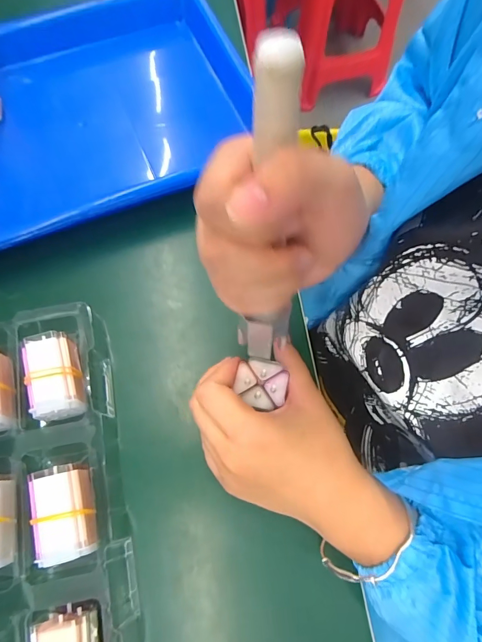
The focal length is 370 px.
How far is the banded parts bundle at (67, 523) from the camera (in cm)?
25.3
